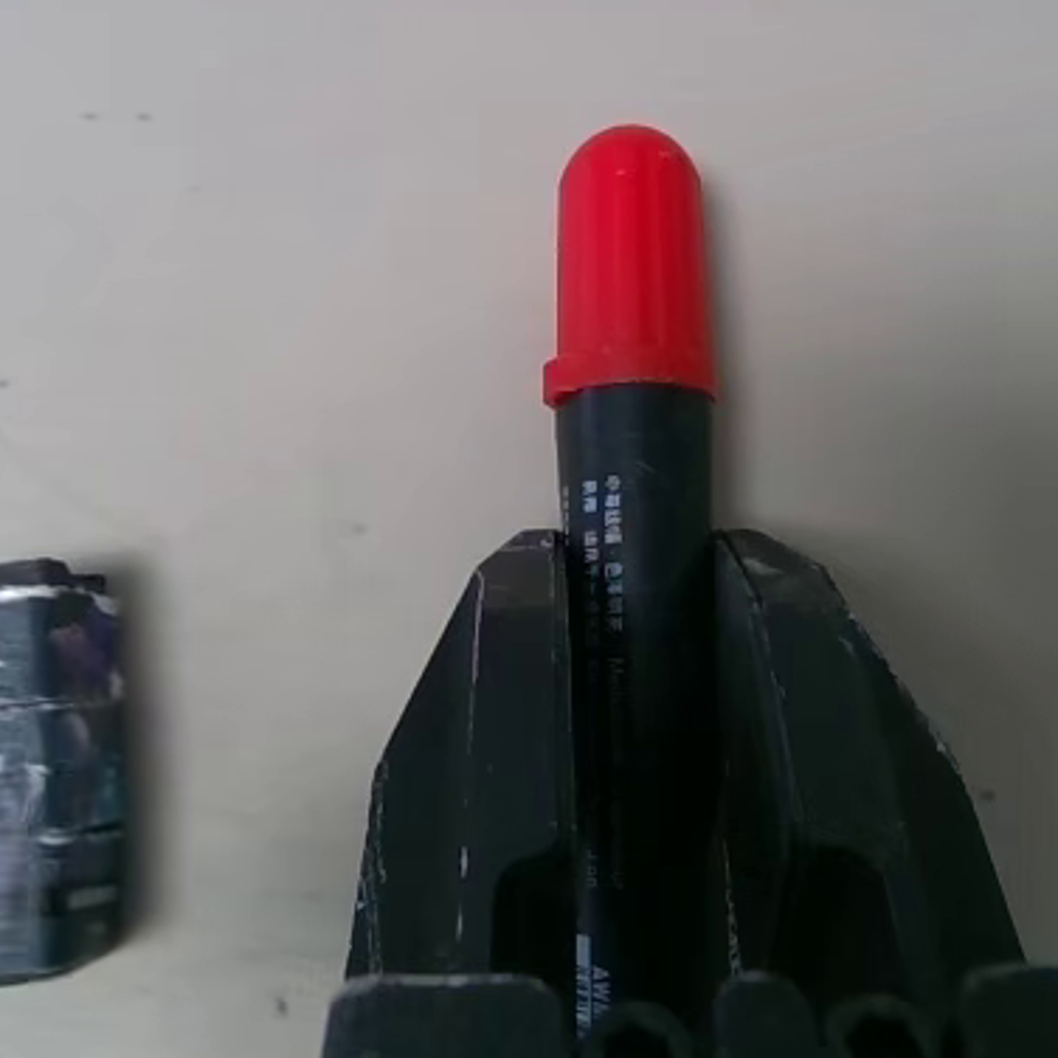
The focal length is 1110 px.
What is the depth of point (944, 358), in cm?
13.4
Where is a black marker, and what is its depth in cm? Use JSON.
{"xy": [623, 533], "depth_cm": 11.5}
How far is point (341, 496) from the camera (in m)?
0.132
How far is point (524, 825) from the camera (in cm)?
7.9
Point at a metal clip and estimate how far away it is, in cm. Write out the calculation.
Location: (15, 775)
Edges: (21, 561), (21, 983)
Size in pixels = 983 − 561 = 422 px
Physical size ≈ 4.3 cm
Distance from the camera = focal length × physical size ÷ size in pixels = 1110 × 4.3 ÷ 422 = 11.3 cm
